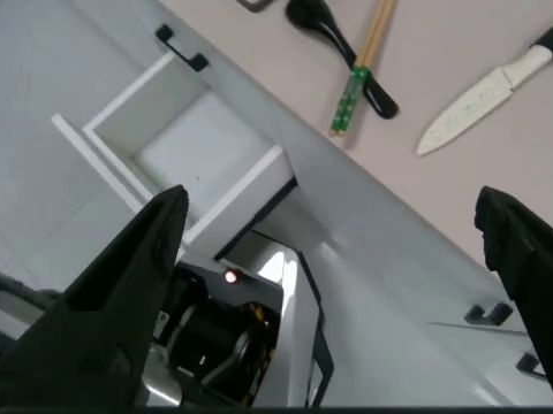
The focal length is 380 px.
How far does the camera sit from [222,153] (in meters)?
0.805

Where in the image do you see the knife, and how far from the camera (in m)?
(502,83), 0.311 m

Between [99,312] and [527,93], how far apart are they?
37.2 cm

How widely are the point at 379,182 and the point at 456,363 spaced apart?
0.844m

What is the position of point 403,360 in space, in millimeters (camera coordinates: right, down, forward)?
(339, 411, 969)

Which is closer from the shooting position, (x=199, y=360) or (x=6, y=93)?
(x=199, y=360)

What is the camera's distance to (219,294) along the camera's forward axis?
0.891 metres

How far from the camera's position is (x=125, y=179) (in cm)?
68.2

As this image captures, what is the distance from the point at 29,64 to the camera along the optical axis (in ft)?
4.506

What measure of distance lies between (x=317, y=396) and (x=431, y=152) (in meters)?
0.691

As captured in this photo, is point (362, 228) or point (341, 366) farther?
point (341, 366)

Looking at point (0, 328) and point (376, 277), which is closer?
point (0, 328)

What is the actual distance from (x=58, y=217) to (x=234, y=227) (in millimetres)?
835

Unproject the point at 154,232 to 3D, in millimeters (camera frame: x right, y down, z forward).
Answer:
(-31, 7, 98)

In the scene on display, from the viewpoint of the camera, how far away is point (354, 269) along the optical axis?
1020 mm

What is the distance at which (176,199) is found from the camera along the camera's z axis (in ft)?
0.366

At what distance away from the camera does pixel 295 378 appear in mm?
797

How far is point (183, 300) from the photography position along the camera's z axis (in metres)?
0.930
